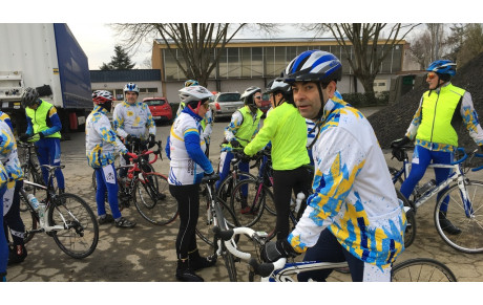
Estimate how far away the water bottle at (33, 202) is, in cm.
385.4
